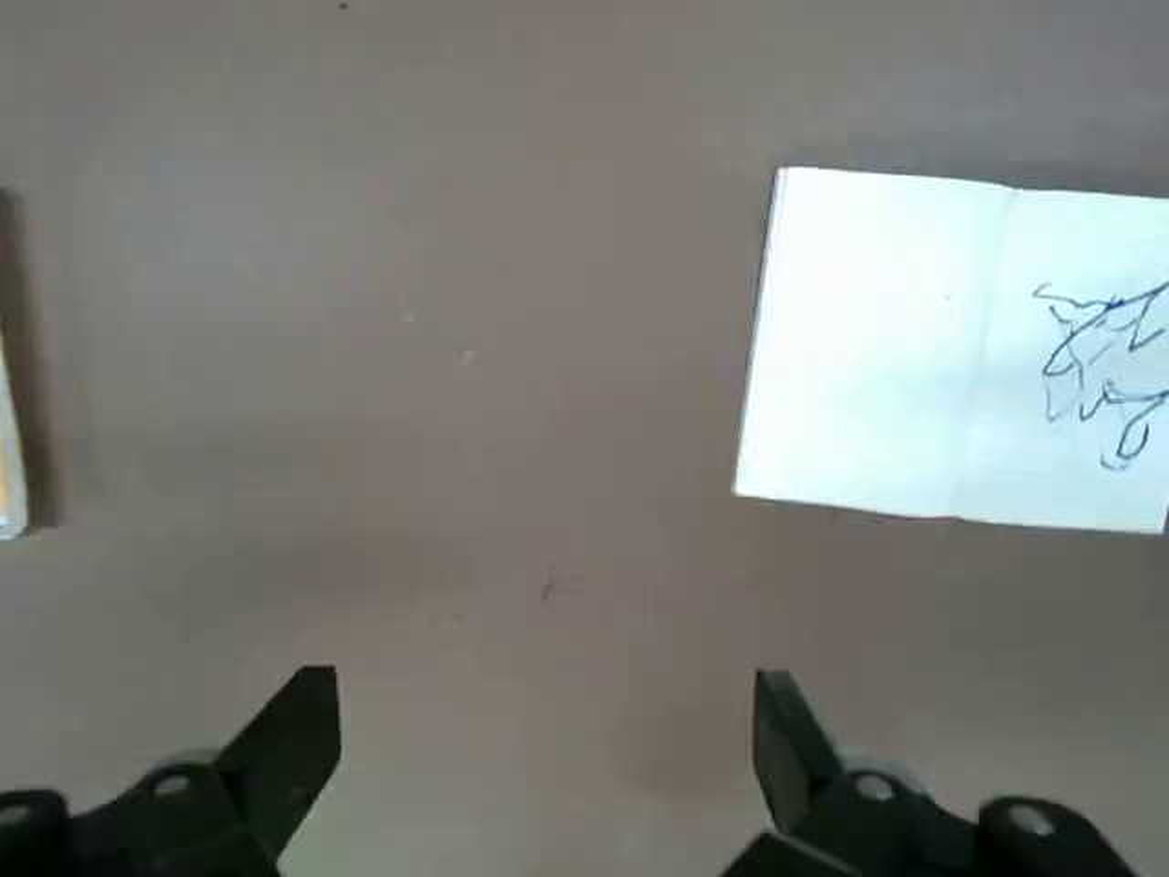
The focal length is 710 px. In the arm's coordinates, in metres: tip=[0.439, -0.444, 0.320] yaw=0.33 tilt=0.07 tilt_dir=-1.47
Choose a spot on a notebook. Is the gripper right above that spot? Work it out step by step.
Notebook: at (959, 351)
Where the gripper would land: (591, 428)
Gap right in the image ≈ 0.233 m
Gap up in the image ≈ 0.052 m
Image right, in the arm's axes = (cos(yaw), sin(yaw)) = (cos(0.33), sin(0.33)) = (0.946, 0.324)
Image up, in the arm's axes = (-sin(yaw), cos(yaw)) = (-0.324, 0.946)
Move = gap right * image right + gap up * image up = 0.233 * (0.946, 0.324) + 0.052 * (-0.324, 0.946) = (0.204, 0.125) m
Goal = tip + move = (0.439, -0.444) + (0.204, 0.125) = (0.643, -0.319) m
Length of the move = sqrt(0.204^2 + 0.125^2) = 0.239 m
Lined up (within 0.02 m)? 0.239 >= 0.02, so no
